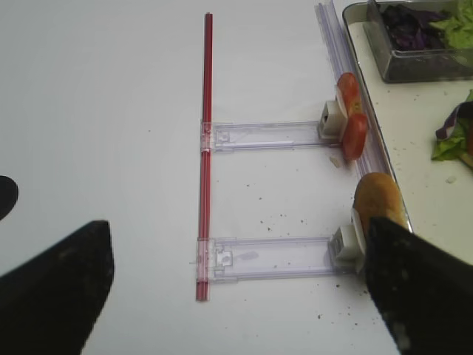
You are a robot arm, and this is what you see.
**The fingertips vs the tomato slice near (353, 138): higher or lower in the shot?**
The fingertips are lower in the shot.

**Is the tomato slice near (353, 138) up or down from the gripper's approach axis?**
It's down in the gripper's frame.

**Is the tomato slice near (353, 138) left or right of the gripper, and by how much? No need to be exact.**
It comes to 11 cm right.

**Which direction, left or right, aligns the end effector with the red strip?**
My answer: left.

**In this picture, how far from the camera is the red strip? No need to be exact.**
It's 35 cm away.

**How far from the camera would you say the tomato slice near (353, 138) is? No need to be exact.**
35 cm.

